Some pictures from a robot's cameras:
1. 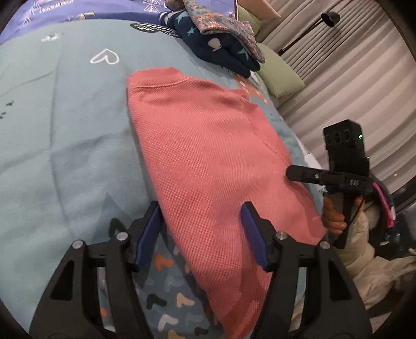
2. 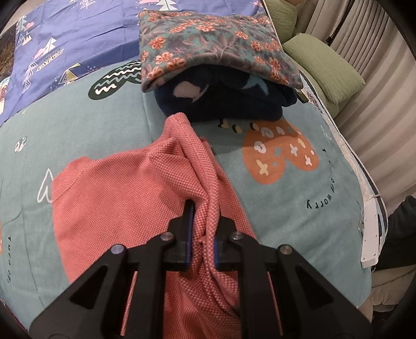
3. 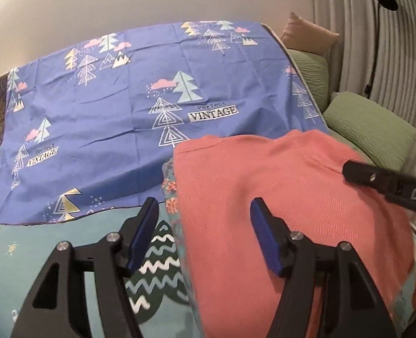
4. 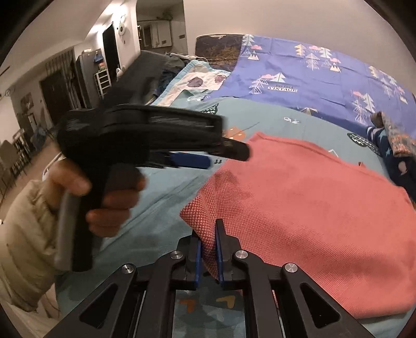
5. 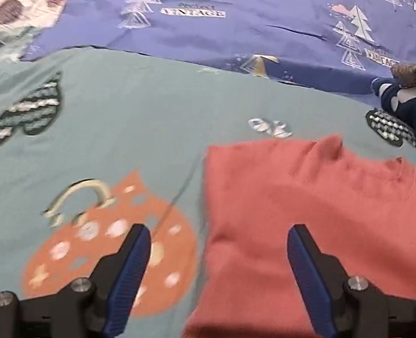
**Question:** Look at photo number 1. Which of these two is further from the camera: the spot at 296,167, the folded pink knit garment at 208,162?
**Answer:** The spot at 296,167.

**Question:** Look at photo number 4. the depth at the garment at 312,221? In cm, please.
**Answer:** About 14.3 centimetres.

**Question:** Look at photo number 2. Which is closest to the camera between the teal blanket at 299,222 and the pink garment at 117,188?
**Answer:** The pink garment.

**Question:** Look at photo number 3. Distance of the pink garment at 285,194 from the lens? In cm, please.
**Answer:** About 13.2 centimetres.

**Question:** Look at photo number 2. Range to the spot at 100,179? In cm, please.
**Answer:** About 12.4 centimetres.

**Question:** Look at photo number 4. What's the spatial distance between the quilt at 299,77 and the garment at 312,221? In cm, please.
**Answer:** About 96.8 centimetres.

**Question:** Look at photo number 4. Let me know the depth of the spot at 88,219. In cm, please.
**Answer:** About 9.4 centimetres.

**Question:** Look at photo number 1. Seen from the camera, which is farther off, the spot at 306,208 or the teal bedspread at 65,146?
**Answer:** The spot at 306,208.

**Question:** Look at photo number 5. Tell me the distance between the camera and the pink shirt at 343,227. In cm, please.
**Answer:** About 21.1 centimetres.

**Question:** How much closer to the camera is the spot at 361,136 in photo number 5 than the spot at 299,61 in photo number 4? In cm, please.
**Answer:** 37.1 centimetres.

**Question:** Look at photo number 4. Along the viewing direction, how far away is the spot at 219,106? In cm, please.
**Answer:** About 58.0 centimetres.

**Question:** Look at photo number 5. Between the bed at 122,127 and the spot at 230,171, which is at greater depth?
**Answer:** The bed at 122,127.

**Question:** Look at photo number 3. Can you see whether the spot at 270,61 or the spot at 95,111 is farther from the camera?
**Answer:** The spot at 270,61.

